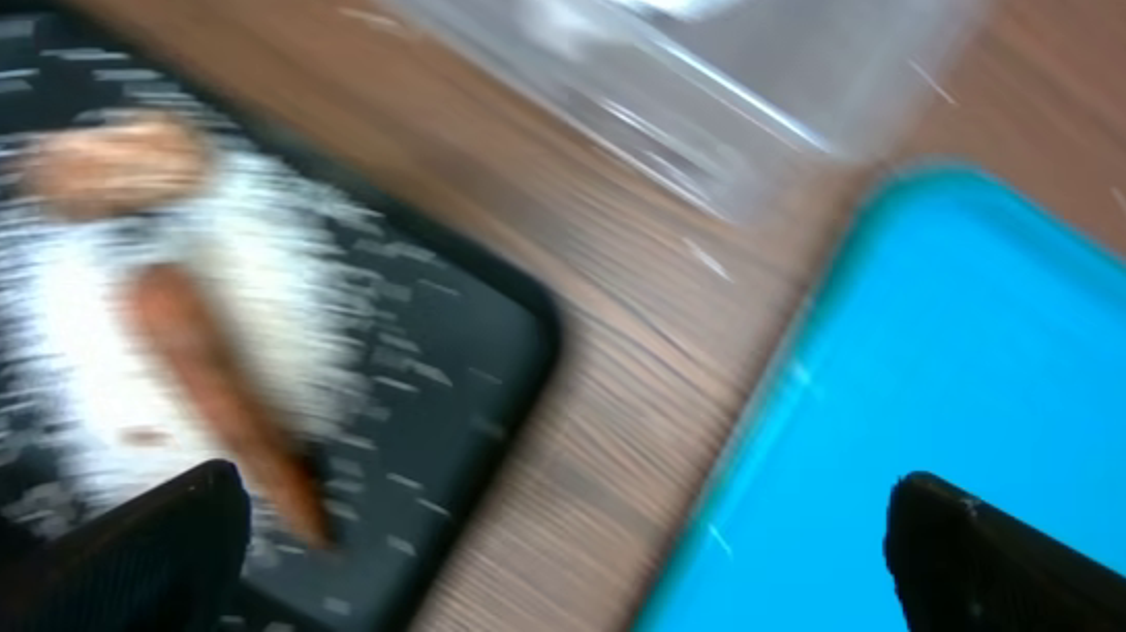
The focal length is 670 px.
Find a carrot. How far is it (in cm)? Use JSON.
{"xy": [170, 319], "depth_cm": 23.7}
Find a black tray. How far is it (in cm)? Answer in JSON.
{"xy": [482, 329], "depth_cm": 27.8}
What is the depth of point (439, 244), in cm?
27.7
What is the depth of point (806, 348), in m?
0.299
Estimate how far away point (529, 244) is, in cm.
28.6
